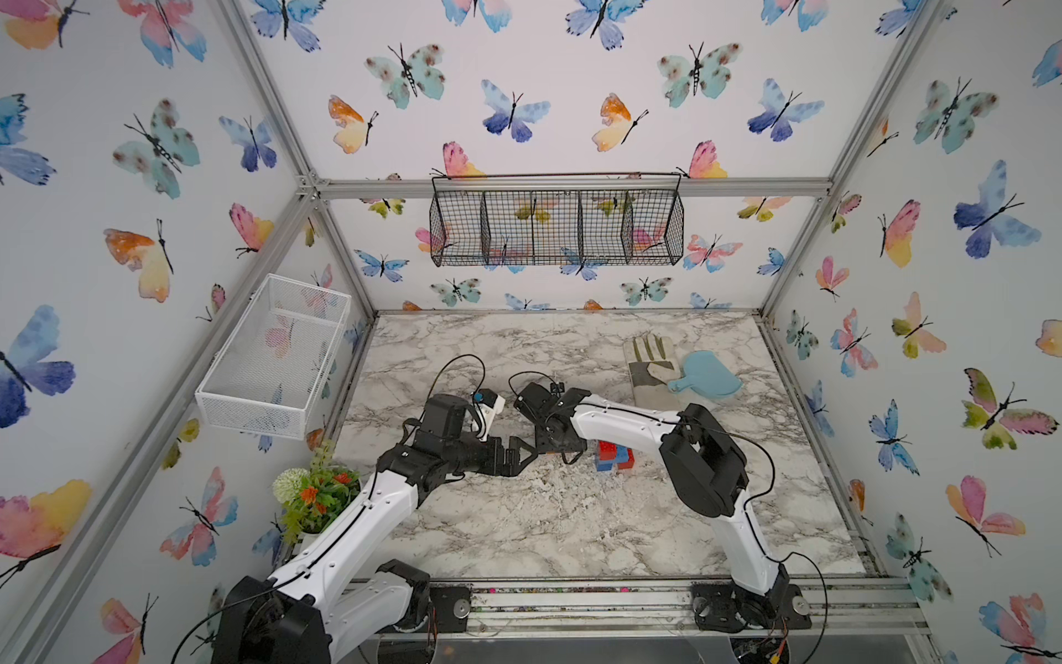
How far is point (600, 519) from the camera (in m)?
0.861
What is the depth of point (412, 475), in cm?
56.6
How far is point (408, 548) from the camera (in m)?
0.823
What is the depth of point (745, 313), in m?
1.236
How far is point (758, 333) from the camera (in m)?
1.204
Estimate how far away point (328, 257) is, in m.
1.080
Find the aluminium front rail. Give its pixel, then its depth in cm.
(609, 606), 76.4 cm
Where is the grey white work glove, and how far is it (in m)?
(659, 353), 1.123 m
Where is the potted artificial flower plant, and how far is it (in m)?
(311, 498), 0.691 m
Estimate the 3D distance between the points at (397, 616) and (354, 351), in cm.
77.8
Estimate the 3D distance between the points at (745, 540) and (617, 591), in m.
0.304
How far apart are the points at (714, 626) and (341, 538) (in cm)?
65.0
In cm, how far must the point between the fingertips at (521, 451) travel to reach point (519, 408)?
8.5
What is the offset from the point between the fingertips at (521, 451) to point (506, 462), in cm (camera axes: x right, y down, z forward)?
-1.8, -0.4, -9.4
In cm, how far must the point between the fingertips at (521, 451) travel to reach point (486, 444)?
10.4
